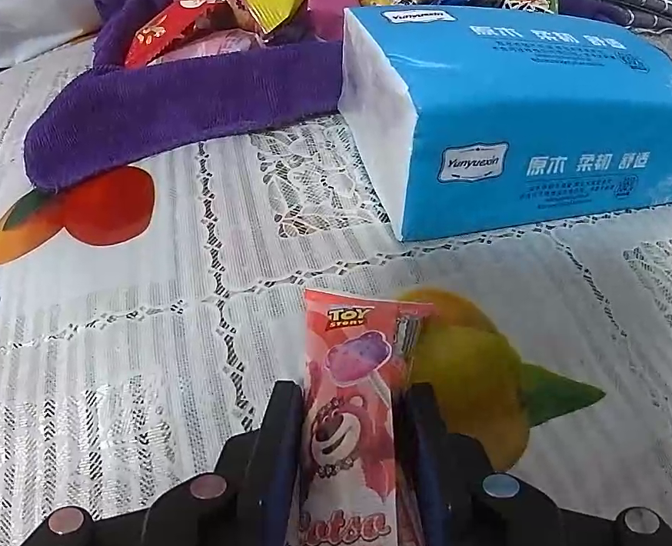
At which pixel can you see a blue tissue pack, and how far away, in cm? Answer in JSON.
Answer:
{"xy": [523, 114], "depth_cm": 13.3}

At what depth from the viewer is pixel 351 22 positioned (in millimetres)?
169

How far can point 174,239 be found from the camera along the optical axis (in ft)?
0.549

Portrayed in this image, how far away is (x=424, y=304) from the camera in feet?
0.477

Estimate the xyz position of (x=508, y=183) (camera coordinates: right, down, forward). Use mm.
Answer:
(59, -31, 152)

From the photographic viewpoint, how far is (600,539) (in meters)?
0.062

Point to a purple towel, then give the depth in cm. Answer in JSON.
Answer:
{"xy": [177, 106], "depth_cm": 19.1}

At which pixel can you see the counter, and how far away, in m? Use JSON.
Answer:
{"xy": [15, 360], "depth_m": 0.132}

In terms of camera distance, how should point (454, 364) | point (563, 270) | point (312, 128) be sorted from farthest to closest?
point (312, 128) → point (563, 270) → point (454, 364)

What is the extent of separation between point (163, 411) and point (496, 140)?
129 millimetres

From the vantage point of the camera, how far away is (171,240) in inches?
6.56

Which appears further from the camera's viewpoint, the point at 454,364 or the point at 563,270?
the point at 563,270

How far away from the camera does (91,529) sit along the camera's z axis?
6.5 cm

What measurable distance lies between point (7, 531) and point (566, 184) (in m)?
0.217

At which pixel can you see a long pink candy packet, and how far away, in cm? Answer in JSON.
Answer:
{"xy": [354, 483], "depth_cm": 9.1}

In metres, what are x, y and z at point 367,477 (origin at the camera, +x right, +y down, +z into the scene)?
(0.006, 0.042, 0.091)

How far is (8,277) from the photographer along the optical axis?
0.154 m

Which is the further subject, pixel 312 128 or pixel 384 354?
pixel 312 128

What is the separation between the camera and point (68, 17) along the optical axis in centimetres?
29.1

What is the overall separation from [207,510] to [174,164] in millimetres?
160

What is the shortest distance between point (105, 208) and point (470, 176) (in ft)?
0.466
